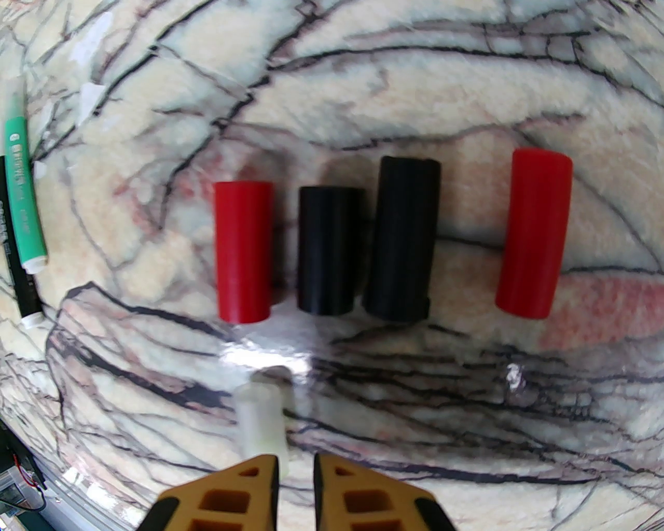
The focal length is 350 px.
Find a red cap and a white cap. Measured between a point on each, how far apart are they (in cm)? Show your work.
Red cap: at (244, 251), depth ≈ 8.9 cm
White cap: at (259, 420), depth ≈ 10.6 cm
Difference in the image plane ≈ 5.4 cm
Depth difference = 10.6 − 8.9 = 1.7 cm
Distance = √(difference in the image plane² + depth difference²) = √(5.4² + 1.7²) = 5.7 cm
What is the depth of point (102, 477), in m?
0.185
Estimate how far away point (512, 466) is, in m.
0.085
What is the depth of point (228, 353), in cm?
11.4
